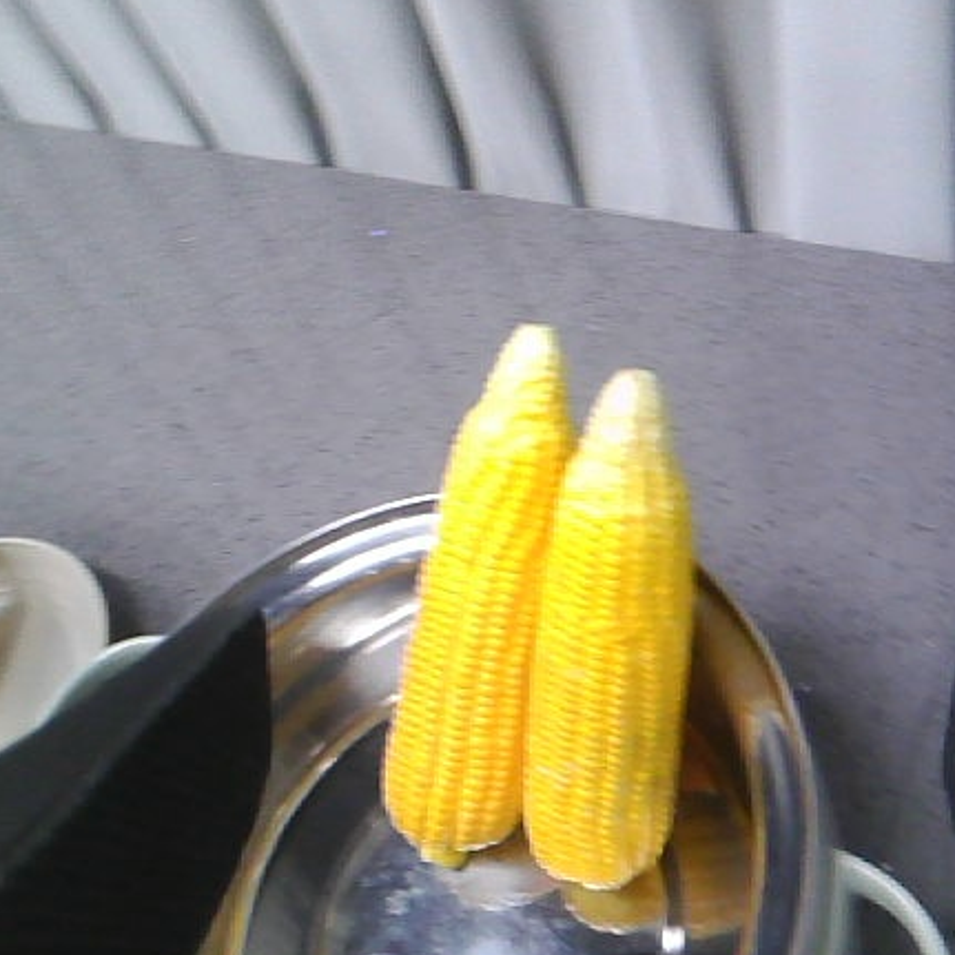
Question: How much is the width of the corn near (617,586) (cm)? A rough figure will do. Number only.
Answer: 4

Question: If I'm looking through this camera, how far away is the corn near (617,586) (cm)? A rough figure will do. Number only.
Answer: 31

